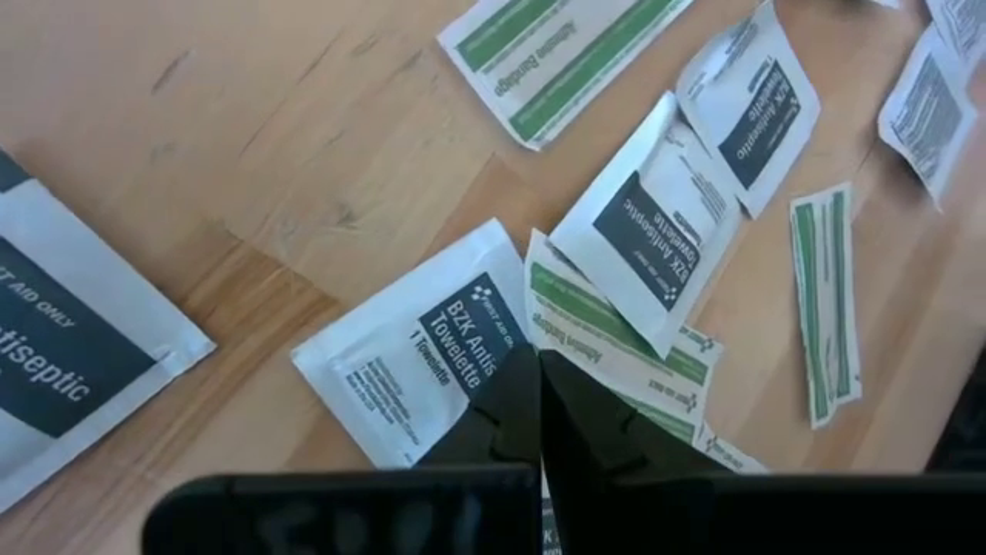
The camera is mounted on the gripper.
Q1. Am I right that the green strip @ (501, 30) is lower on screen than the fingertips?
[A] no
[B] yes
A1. [A] no

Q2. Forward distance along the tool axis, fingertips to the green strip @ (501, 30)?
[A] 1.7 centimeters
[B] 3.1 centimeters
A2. [B] 3.1 centimeters

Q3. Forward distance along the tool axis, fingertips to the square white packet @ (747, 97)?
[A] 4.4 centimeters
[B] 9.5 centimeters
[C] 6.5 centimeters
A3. [C] 6.5 centimeters

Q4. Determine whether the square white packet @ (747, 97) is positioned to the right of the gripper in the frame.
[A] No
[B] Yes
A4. [B] Yes

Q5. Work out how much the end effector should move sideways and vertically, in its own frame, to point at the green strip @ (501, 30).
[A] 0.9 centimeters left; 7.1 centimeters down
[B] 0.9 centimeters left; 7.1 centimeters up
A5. [B] 0.9 centimeters left; 7.1 centimeters up

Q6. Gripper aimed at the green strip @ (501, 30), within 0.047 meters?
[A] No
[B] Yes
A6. [A] No

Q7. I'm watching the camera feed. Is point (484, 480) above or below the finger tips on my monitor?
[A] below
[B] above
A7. [A] below

